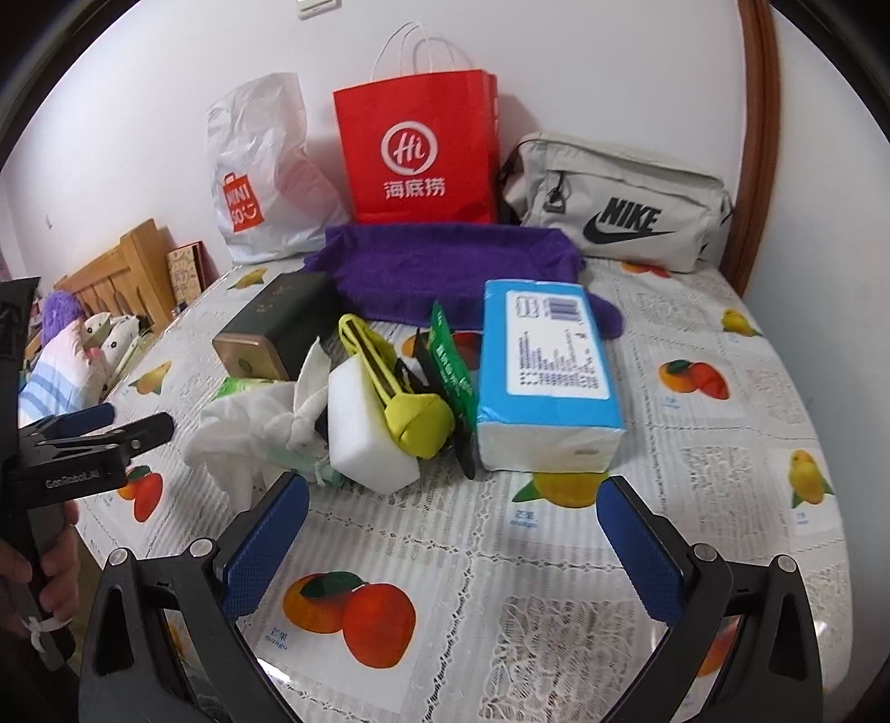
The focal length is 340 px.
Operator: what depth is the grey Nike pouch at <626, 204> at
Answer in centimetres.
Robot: 38.9
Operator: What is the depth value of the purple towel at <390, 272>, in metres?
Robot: 0.436
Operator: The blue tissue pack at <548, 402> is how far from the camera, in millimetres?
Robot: 193
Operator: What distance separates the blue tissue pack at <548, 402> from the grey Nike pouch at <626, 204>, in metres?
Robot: 0.373
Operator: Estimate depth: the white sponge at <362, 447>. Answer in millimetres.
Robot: 174
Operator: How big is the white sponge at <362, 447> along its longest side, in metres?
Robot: 0.083
